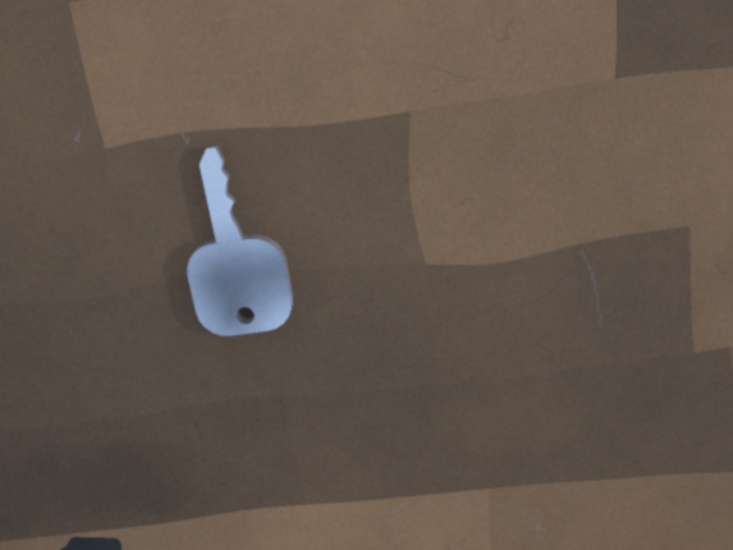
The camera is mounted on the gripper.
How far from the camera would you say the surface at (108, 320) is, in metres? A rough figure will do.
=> 0.17 m
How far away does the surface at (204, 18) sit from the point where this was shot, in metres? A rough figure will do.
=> 0.15 m
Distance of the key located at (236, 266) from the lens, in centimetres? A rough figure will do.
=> 16 cm
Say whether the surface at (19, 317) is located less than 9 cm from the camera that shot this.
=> No
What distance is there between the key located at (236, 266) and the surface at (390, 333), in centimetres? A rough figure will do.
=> 4 cm
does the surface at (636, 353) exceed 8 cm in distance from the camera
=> Yes
